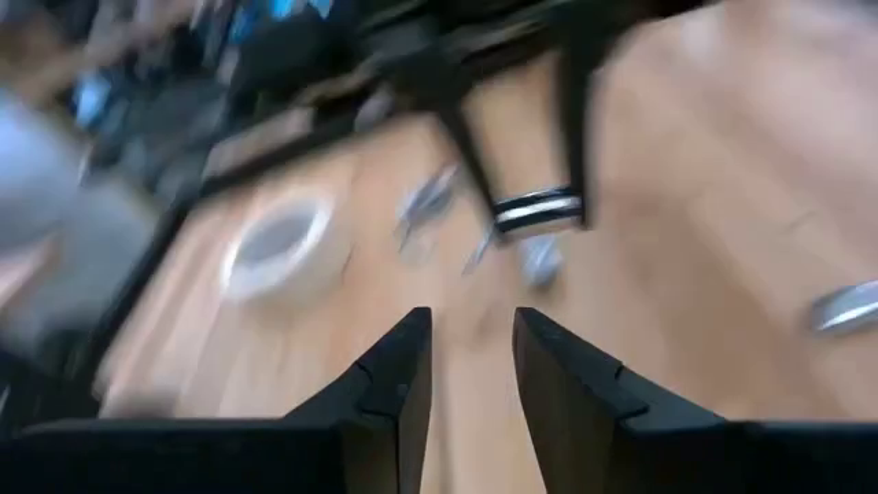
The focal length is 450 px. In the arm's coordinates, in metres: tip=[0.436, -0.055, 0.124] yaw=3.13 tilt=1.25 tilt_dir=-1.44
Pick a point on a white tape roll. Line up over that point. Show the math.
White tape roll: pixel (276, 281)
Where the gripper would land: below the image
Offset right in the image ≈ -0.188 m
Offset up in the image ≈ 0.176 m
Image right, in the arm's axes = (cos(yaw), sin(yaw)) = (cos(3.13), sin(3.13)) = (-1.000, 0.012)
Image up, in the arm's axes = (-sin(yaw), cos(yaw)) = (-0.012, -1.000)
Move = offset right * image right + offset up * image up = -0.188 * (-1.000, 0.012) + 0.176 * (-0.012, -1.000) = (0.186, -0.178) m
New position = tip + move = (0.436, -0.055) + (0.186, -0.178) = (0.622, -0.233) m
Length of the move = sqrt(0.186^2 + (-0.178)^2) = 0.257 m
Lined up before moving (within 0.02 m)? 0.257 >= 0.02, so no
